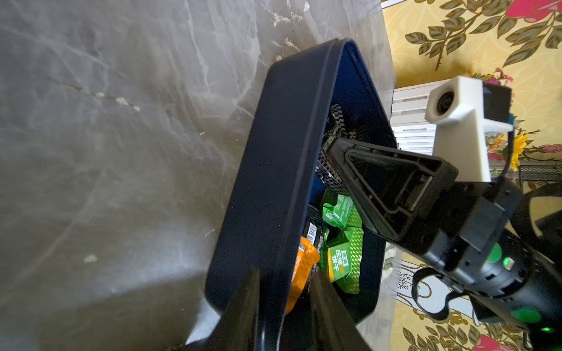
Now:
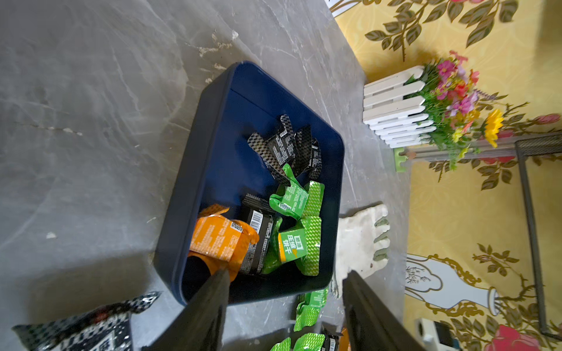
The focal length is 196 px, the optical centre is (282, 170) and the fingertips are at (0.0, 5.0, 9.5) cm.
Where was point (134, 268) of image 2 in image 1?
[187, 296]
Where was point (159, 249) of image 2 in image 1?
[213, 270]
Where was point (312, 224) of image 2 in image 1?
[354, 236]
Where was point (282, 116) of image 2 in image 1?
[333, 105]
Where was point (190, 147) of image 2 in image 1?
[256, 140]
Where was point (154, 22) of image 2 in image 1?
out of view
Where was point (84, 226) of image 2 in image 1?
[133, 243]
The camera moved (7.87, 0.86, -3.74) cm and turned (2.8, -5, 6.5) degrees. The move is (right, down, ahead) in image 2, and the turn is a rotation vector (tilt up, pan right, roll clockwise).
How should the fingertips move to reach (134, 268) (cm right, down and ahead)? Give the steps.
Match in image 1: (187, 296)
Lens distortion: small
With the camera's turn undone = (187, 296) rotated by (-2.8, 5, -6.5) degrees = (220, 314)
Parallax in x = 220 - 134 = 86 px
Pixels from centre = 220 - 282 = -62 px
Depth = (focal length × move right - pixels from centre × move ahead) / parallax = (196 × 7.87 - (-62) × (-3.74)) / 86 = (1542.52 - 231.88) / 86 = 1310.64 / 86 = 15.2 cm
Right of the camera ≈ -11.5 cm
Down from the camera ≈ 7.1 cm
Offset = (right, down, depth) - fingertips = (-11.5, 7.1, 15.2) - (0.0, 5.0, 9.5) = (-11.5, 2.1, 5.7) cm
Between the fingers? no
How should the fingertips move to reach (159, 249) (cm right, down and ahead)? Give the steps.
Match in image 1: (213, 270)
Lens distortion: small
With the camera's turn undone = (213, 270) rotated by (-2.8, 5, -6.5) degrees = (242, 286)
Parallax in x = 242 - 159 = 83 px
Pixels from centre = 242 - 282 = -40 px
Depth = (focal length × move right - pixels from centre × move ahead) / parallax = (196 × 7.87 - (-40) × (-3.74)) / 83 = (1542.52 - 149.6) / 83 = 1392.92 / 83 = 16.8 cm
Right of the camera ≈ -10.6 cm
Down from the camera ≈ 6.3 cm
Offset = (right, down, depth) - fingertips = (-10.6, 6.3, 16.8) - (0.0, 5.0, 9.5) = (-10.6, 1.3, 7.3) cm
Between the fingers? no
